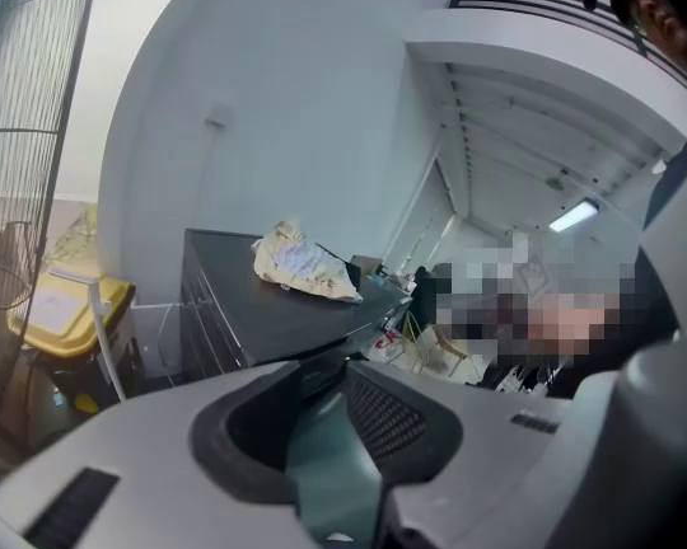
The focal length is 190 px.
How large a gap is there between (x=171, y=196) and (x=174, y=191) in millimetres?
25

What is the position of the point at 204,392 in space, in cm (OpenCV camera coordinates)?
(-6.0, 5.4, 6.4)

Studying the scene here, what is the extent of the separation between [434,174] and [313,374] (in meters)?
3.297

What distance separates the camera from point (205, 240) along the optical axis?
445 mm

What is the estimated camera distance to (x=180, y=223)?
23.58 inches

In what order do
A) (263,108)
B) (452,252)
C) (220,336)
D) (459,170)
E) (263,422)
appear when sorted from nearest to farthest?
(263,422) → (220,336) → (263,108) → (459,170) → (452,252)

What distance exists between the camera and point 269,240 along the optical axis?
20.91 inches

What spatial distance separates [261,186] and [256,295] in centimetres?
66.6

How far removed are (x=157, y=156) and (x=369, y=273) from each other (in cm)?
193.7

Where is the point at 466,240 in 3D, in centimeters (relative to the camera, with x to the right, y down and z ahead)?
(358.6, -95.1, 510.9)

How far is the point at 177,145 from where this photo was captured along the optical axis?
0.450 m

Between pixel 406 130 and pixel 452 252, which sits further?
pixel 452 252

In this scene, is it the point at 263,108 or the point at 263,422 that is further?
the point at 263,108

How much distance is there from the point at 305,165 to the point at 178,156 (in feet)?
1.985

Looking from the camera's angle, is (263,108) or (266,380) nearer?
(266,380)

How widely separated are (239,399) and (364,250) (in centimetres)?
185.4

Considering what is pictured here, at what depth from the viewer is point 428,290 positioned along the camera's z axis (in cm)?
288.8

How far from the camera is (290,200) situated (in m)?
0.954

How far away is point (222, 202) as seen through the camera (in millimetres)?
694

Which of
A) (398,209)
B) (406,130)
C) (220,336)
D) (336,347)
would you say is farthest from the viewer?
(398,209)

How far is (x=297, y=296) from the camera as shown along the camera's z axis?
42.0 centimetres

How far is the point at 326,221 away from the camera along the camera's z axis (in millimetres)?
1250

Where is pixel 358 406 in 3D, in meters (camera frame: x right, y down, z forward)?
(0.010, 0.075, 0.097)
